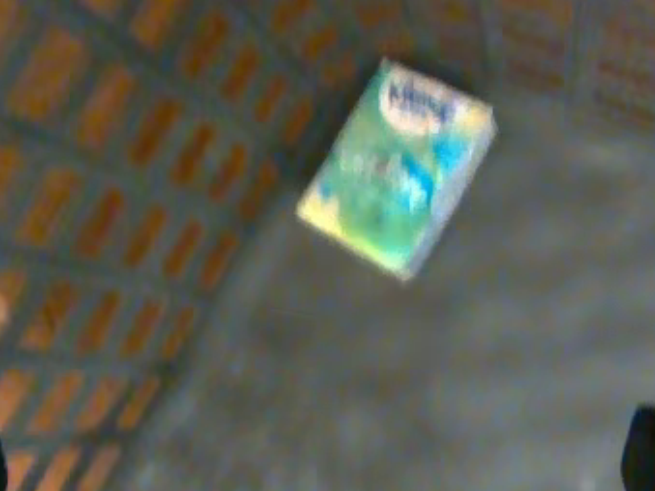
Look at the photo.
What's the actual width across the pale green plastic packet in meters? About 0.060 m.
